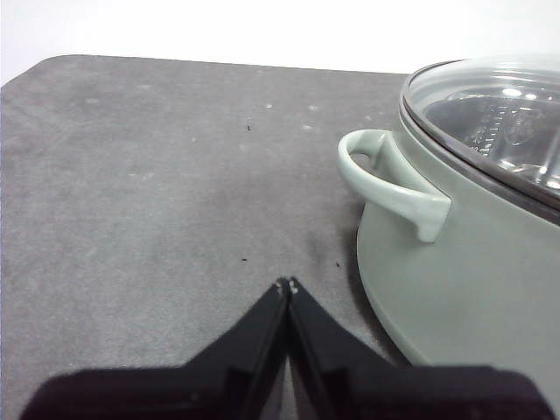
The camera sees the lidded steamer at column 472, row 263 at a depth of 17.0 centimetres.
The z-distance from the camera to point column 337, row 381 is 6.2 centimetres.
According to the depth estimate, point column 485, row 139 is 29.9 centimetres from the camera.
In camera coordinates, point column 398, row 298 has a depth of 21.6 centimetres.
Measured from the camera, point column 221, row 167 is 42.1 centimetres away.
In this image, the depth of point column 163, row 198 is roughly 36.7 centimetres.
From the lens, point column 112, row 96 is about 55.8 centimetres away.
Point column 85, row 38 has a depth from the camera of 70.2 centimetres.
